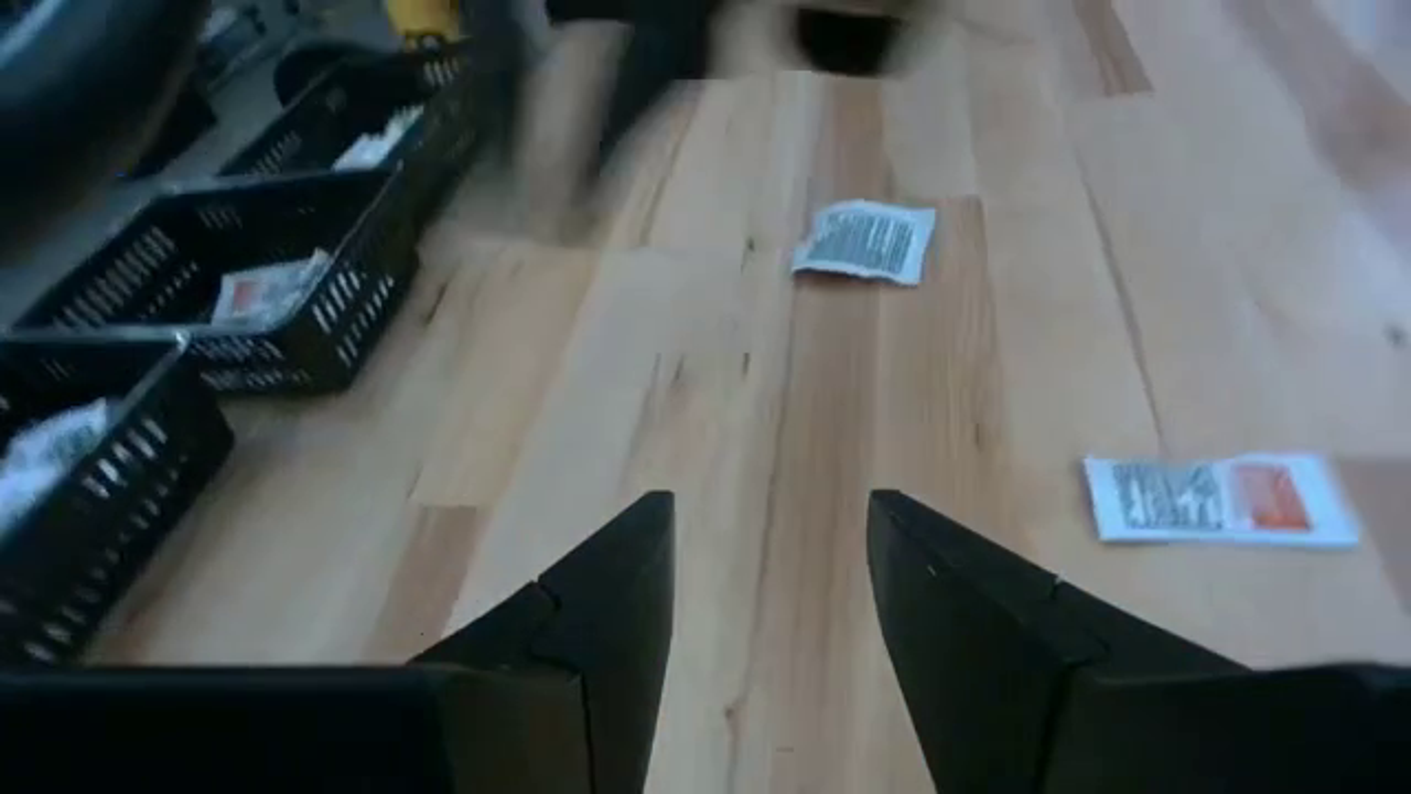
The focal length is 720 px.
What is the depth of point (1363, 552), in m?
0.189
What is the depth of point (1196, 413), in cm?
22.8
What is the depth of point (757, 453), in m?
0.253
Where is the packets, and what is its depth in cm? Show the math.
Pixel: (867, 239)
Opposite edges: (807, 233), (928, 248)
Apparent size = sqrt((928 - 807)**2 + (248 - 233)**2) = 122 px
Actual size ~ 5.3 cm
Depth = focal length * actual size / apparent size = 720 * 5.3 / 122 = 31.3 cm
